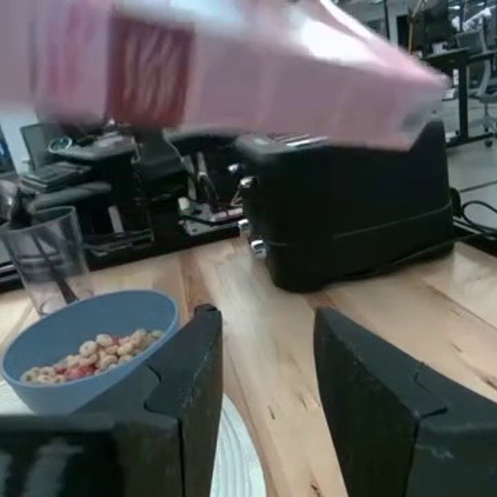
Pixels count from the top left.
> How far is it, along the gripper's heading, from the fingertips to the bowl seen at (115, 312)?
[1] 6.2in
[2] 11.5in
[2]
> Estimate the left/right move needed to align the gripper with the bowl seen at (115, 312).
[1] 4.8in left
[2] 4.8in right
[1]
